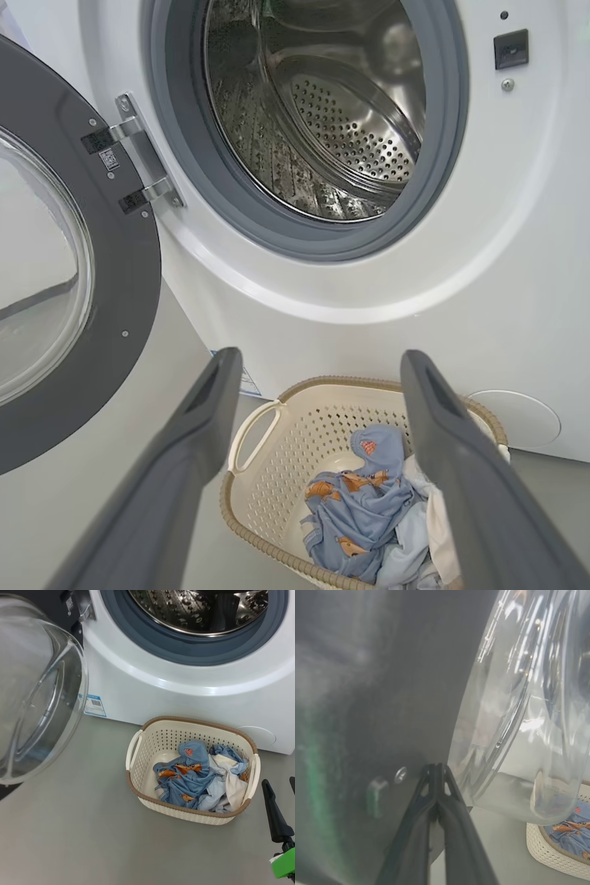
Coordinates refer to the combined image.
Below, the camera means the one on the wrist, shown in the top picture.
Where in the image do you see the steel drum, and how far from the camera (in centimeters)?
(325,114), 67.9 centimeters

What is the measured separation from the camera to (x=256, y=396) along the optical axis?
73.5cm

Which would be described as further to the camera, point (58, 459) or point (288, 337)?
point (58, 459)

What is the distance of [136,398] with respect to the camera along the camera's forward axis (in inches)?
33.95

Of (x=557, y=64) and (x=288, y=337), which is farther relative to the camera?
(x=288, y=337)

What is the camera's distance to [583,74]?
0.774ft

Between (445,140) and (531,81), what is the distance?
0.070 metres

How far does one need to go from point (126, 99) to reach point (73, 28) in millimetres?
79

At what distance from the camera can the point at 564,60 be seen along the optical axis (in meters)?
0.242

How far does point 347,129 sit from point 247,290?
0.345 metres

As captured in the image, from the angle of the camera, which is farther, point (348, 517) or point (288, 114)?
point (288, 114)

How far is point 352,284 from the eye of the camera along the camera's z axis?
1.541ft

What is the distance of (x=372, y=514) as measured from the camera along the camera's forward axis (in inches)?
16.15

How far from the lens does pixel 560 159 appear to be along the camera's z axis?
271mm

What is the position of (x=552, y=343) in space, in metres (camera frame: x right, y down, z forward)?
(0.238, 0.046, 0.366)

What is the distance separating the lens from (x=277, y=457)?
518 mm

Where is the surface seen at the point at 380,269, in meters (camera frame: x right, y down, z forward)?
(0.092, -0.028, 0.437)

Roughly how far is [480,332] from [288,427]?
27.4 cm
